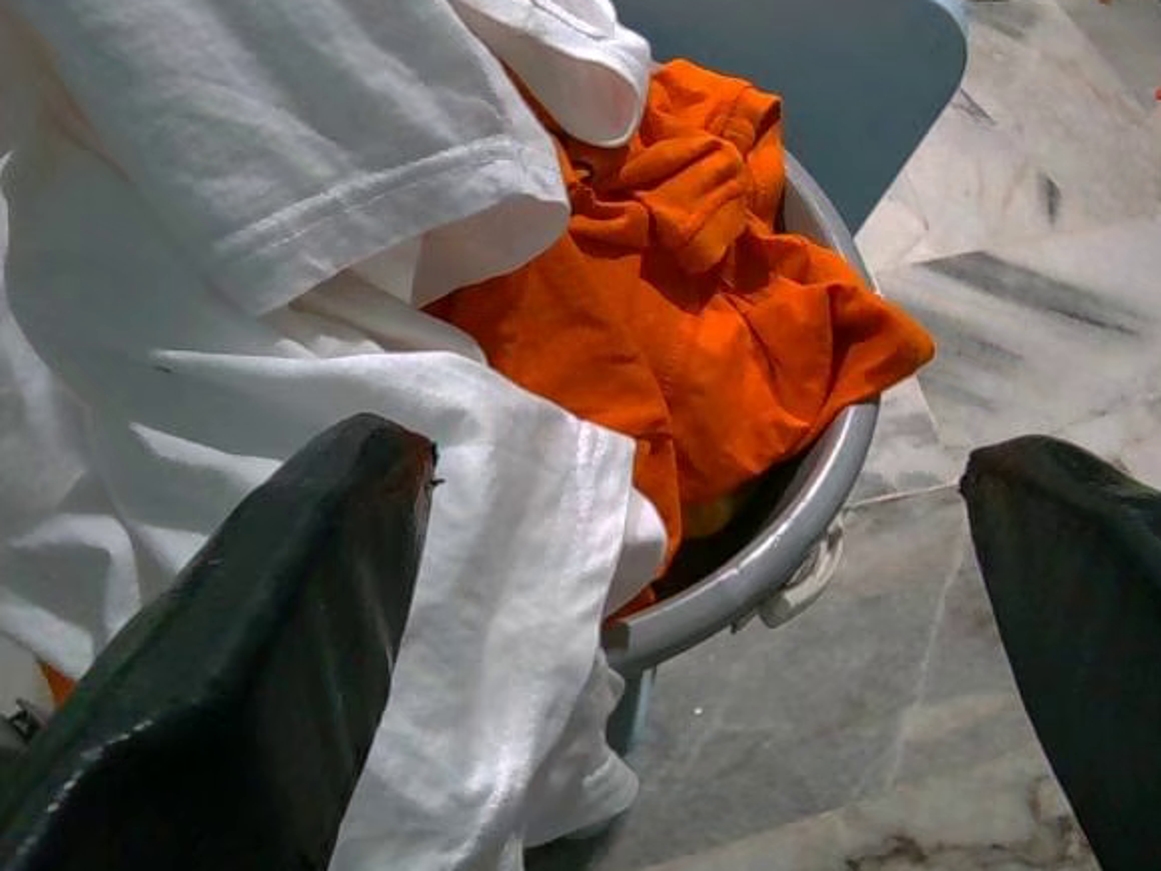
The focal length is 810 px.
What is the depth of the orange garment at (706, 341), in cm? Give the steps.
Actual size ~ 14.1 cm
Edge pixels: (561, 148), (791, 453)
Apparent size = sqrt((791 - 561)**2 + (453 - 148)**2) = 382 px
Depth = focal length * actual size / apparent size = 810 * 14.1 / 382 = 29.9 cm
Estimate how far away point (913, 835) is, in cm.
76.8
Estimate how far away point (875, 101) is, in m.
0.41
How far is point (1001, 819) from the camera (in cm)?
78.6
